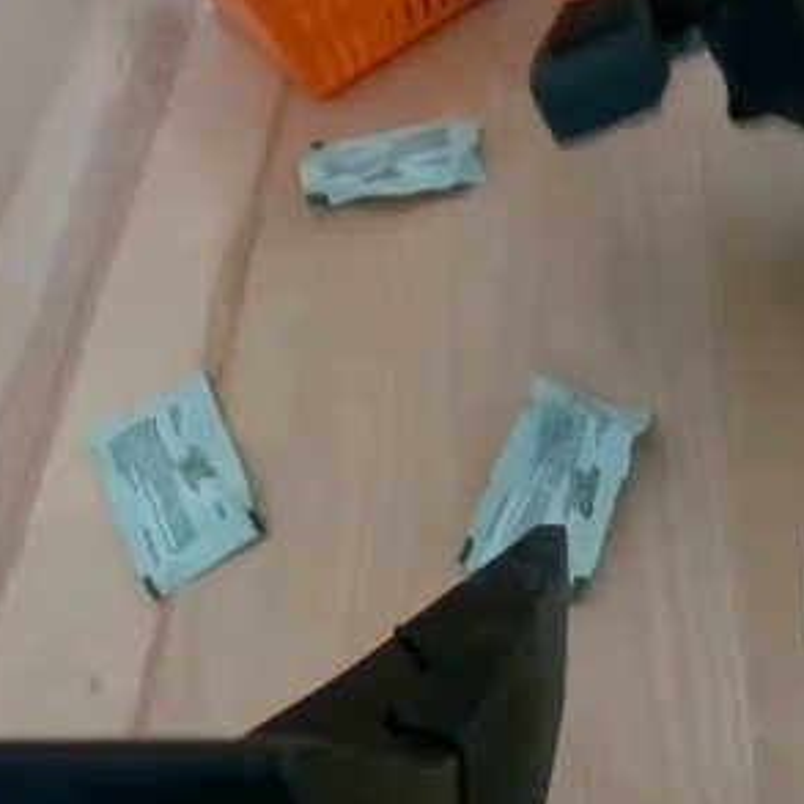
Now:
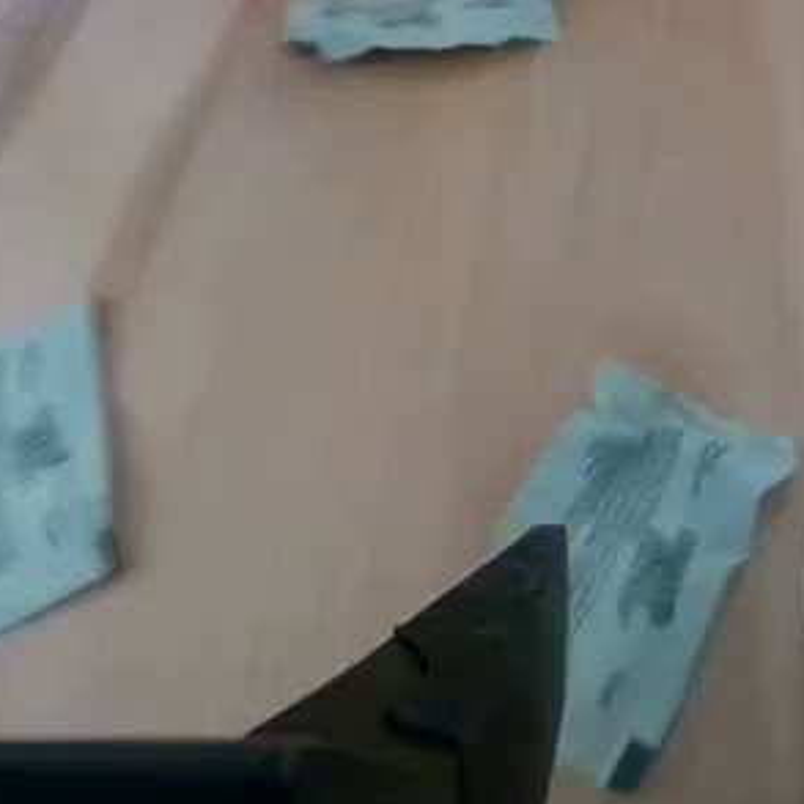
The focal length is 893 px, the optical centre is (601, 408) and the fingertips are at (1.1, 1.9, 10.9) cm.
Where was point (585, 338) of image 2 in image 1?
[524, 367]
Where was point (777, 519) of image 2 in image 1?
[644, 453]
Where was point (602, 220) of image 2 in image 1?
[525, 297]
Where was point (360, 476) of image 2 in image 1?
[401, 463]
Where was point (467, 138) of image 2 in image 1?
[432, 252]
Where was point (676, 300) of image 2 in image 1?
[575, 340]
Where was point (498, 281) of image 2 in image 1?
[466, 339]
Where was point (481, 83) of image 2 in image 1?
[437, 215]
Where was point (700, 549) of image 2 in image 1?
[603, 475]
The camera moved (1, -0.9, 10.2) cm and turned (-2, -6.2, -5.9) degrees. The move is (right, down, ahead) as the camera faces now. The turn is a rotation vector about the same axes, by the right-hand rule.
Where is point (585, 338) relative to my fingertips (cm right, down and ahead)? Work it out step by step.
In image 1: (524, 367)
Lens distortion: small
With the camera's turn undone = (524, 367) rotated by (2, 6.2, 5.9) degrees = (627, 333)
Disparity in x = 627 - 585 = 42 px
Pixels from centre = 627 - 601 = 26 px
Depth = (focal length · move right - pixels from centre · move ahead) / disparity = (893 · 1 - 26 · 10.2) / 42 = (893 - 265.2) / 42 = 627.8 / 42 = 14.9 cm
Right of the camera = (x - centre x) · depth / focal length = (585 - 601) · 14.9 / 893 = -0.3 cm
Down from the camera = (y - centre y) · depth / focal length = (338 - 408) · 14.9 / 893 = -1.2 cm
From the fingertips = (right, down, depth) - fingertips = (-0.3, -1.2, 14.9) - (1.1, 1.9, 10.9) = (-1.4, -3.1, 4.0) cm
Between the fingers? no
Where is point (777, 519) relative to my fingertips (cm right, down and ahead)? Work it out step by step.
In image 1: (644, 453)
Lens distortion: small
With the camera's turn undone = (644, 453) rotated by (2, 6.2, 5.9) degrees = (738, 431)
Disparity in y = 431 - 519 = -88 px
Pixels from centre = 431 - 408 = 23 px
Depth = (focal length · move down - pixels from centre · move ahead) / disparity = (893 · (-0.9) - 23 · 10.2) / (-88) = (-803.7 - 234.6) / (-88) = -1038.3 / (-88) = 11.8 cm
Right of the camera = (x - centre x) · depth / focal length = (777 - 601) · 11.8 / 893 = 2.3 cm
Down from the camera = (y - centre y) · depth / focal length = (519 - 408) · 11.8 / 893 = 1.5 cm
From the fingertips = (right, down, depth) - fingertips = (2.3, 1.5, 11.8) - (1.1, 1.9, 10.9) = (1.2, -0.4, 0.9) cm
Between the fingers? maybe
